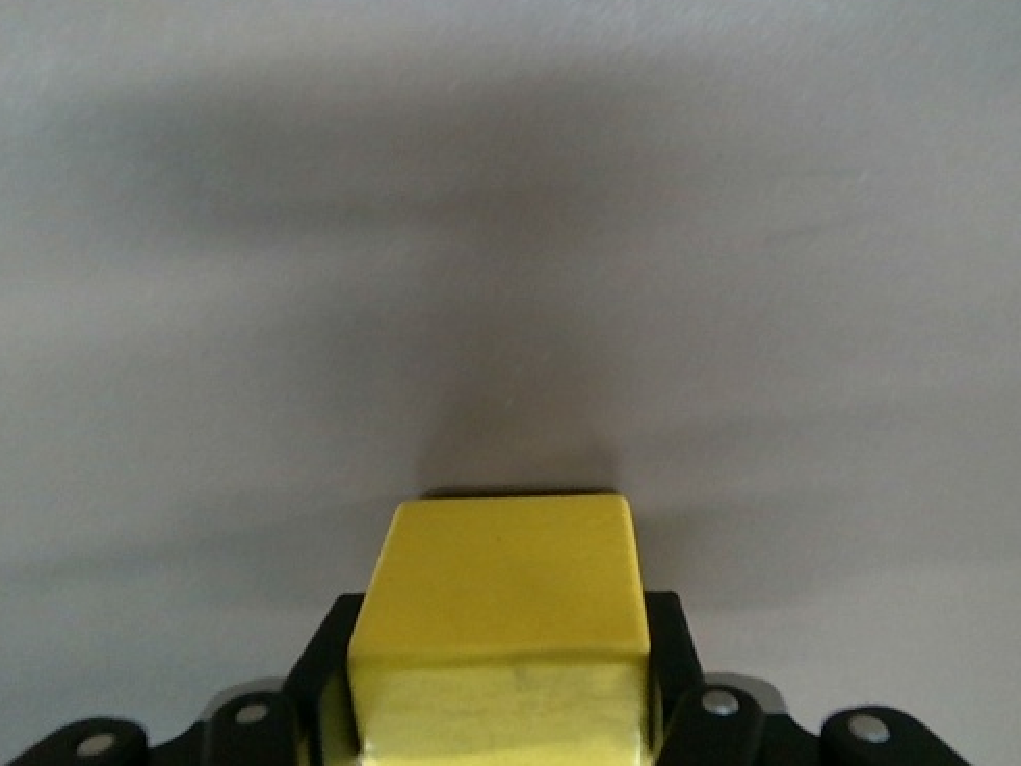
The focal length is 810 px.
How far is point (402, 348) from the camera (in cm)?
15.7
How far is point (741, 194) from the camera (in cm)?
14.6
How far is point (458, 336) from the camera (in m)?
0.157
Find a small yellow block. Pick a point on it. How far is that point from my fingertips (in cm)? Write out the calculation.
Where the fingertips would meet: at (507, 631), depth ≈ 16.4 cm
Small yellow block: at (500, 658), depth ≈ 12.0 cm
Ahead = object depth − fingertip depth = 12.0 − 16.4 = -4.4 cm
Right of the fingertips ≈ 0.2 cm
Down from the fingertips ≈ -1.2 cm
Total distance = √(ahead² + right² + down²) = √((-4.4)² + 0.2² + (-1.2)²) = 4.6 cm
